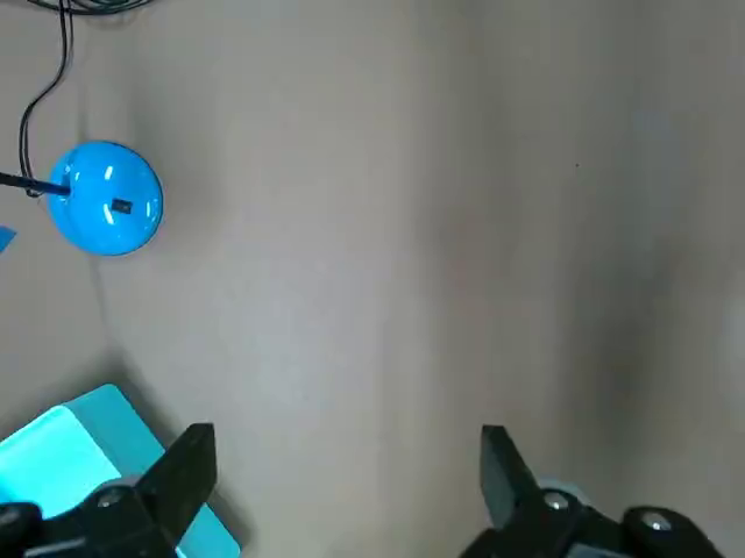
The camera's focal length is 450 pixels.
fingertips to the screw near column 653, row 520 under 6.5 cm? No.
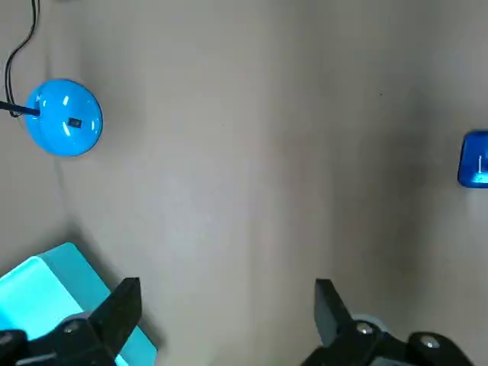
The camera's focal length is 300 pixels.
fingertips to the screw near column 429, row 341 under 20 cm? Yes.
